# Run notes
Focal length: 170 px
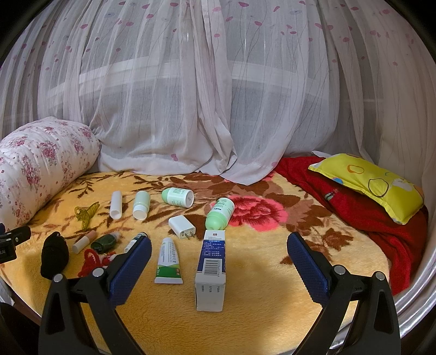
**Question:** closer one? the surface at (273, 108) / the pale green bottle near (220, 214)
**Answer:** It looks like the pale green bottle near (220, 214) is nearer.

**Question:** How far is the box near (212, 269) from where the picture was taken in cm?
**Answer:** I'd estimate 16.3 centimetres.

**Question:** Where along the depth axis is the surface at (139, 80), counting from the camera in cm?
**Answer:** Its depth is about 51.1 centimetres.

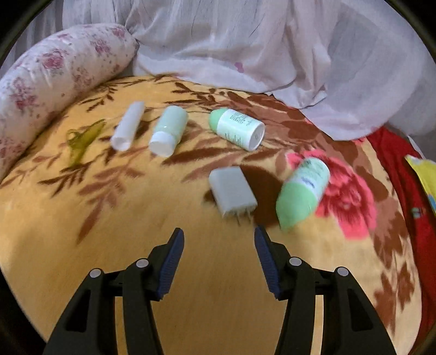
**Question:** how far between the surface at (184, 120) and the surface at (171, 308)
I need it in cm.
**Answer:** Around 22.8 centimetres.

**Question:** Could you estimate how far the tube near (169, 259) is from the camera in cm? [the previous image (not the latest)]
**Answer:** I'd estimate 23.2 centimetres.

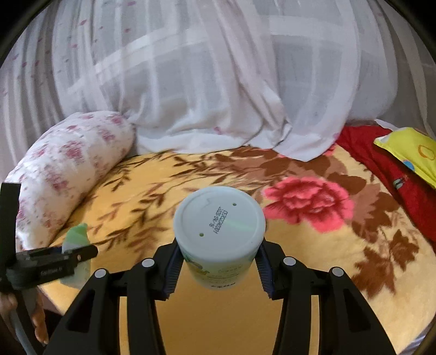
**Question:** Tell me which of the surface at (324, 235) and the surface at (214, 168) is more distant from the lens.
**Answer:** My answer is the surface at (214, 168).

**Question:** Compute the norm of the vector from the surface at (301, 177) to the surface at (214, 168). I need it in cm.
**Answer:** Best guess: 24.5 centimetres.

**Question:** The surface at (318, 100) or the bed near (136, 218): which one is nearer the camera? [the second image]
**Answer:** Should be the bed near (136, 218).

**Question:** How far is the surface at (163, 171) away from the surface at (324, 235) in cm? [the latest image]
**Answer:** About 48.1 centimetres, straight-line.

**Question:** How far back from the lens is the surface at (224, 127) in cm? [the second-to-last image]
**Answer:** About 22.7 centimetres.

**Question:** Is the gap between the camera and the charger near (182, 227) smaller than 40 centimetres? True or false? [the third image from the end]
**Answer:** true

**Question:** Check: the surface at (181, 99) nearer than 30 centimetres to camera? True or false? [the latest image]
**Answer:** false

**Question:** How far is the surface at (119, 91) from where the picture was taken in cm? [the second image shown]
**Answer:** The depth is 36.2 centimetres.

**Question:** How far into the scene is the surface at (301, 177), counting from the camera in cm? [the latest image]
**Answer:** Somewhere near 37.6 centimetres.

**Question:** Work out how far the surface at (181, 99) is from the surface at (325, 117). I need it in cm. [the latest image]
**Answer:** Roughly 47.4 centimetres in a straight line.

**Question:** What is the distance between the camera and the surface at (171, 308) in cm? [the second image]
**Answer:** I'd say 10.9 centimetres.

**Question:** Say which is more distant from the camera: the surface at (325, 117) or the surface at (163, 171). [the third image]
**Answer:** The surface at (163, 171) is further away.

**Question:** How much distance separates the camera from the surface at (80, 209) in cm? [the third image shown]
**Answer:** 40.9 centimetres from the camera.

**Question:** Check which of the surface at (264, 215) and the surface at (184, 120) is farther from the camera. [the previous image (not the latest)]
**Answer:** The surface at (184, 120) is farther.

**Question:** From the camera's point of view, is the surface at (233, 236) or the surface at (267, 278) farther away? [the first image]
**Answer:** The farther one is the surface at (233, 236).

